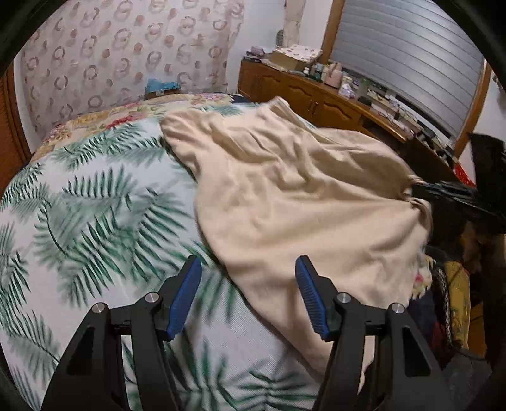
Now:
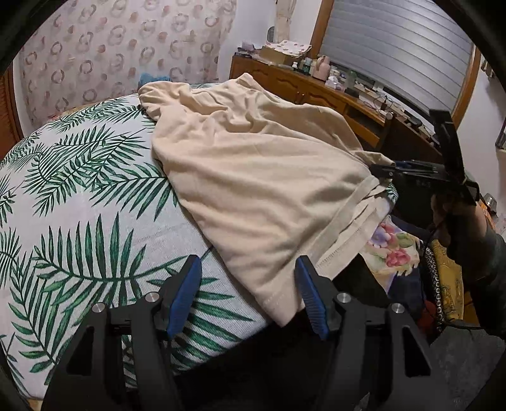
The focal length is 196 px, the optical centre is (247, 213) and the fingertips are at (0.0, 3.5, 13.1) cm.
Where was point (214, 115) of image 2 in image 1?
[265, 170]
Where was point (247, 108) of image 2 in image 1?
[299, 159]
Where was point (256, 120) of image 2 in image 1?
[312, 177]
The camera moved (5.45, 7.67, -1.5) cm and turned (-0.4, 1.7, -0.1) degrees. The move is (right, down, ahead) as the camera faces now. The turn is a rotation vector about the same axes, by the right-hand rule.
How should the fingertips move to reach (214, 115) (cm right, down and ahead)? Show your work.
Same point in image 1: (265, 170)
Lens distortion: too large to triangulate
Depth by eye ≈ 22.5 cm
Right of the camera ≈ -4.2 cm
Down from the camera ≈ -12.5 cm
From the fingertips = (right, down, depth) - fingertips = (-4.2, -12.5, 22.5) - (0.0, 3.5, 13.1) = (-4.2, -16.0, 9.4) cm
Would the fingertips close on that exact spot? no
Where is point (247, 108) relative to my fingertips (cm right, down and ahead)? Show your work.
Same point in image 1: (299, 159)
Lens distortion: too large to triangulate
Depth by eye ≈ 23.7 cm
Right of the camera ≈ 0.0 cm
Down from the camera ≈ -14.0 cm
From the fingertips = (right, down, depth) - fingertips = (0.0, -14.0, 23.7) - (0.0, 3.5, 13.1) = (0.0, -17.5, 10.6) cm
Would the fingertips close on that exact spot? no
